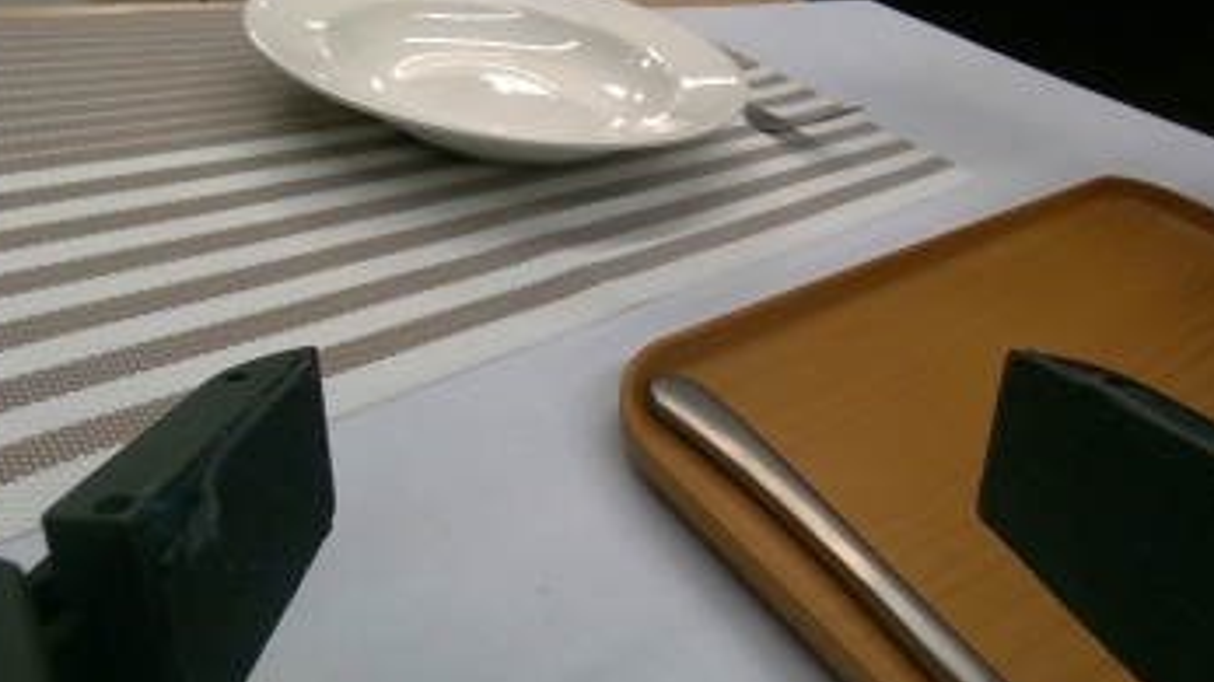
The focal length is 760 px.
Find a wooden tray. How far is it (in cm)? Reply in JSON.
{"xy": [1110, 278], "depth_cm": 32.3}
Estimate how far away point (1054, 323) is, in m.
0.286
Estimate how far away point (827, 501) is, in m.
0.187
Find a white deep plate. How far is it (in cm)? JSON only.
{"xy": [519, 68], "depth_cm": 38.0}
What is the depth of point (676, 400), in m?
0.204
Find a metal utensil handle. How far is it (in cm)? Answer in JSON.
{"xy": [694, 410], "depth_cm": 20.2}
